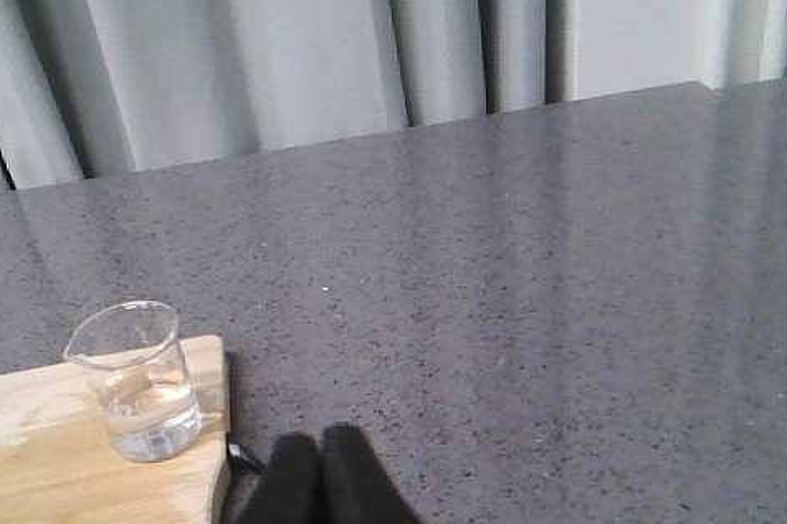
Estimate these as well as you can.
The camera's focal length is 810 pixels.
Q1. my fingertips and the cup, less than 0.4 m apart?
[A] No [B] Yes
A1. [B]

